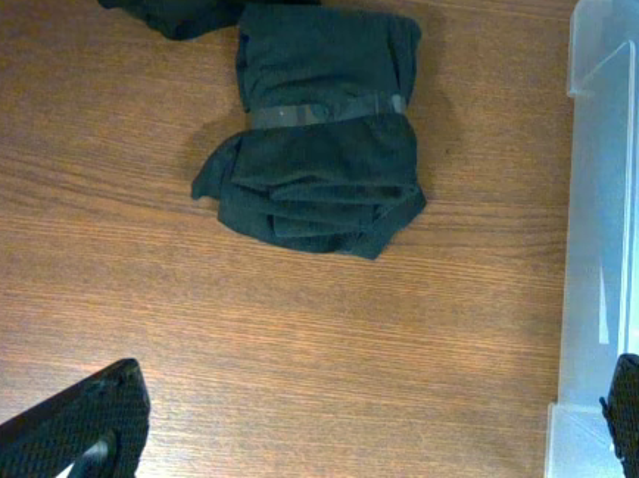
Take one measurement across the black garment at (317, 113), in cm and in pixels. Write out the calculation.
True span ≈ 15.1 cm
Edges: (303, 249), (329, 9)
Span in the image = √((329 − 303)² + (249 − 9)²) = 241 px
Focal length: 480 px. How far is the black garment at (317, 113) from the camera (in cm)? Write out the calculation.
Distance from the camera = focal length × true span / span in the image = 480 × 15.1 / 241 = 30.1 cm
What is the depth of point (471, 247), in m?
0.321
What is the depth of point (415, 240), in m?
0.321
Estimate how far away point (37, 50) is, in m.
0.335
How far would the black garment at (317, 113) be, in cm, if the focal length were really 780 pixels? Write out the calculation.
Distance from the camera = focal length × true span / span in the image = 780 × 15.1 / 241 = 48.9 cm
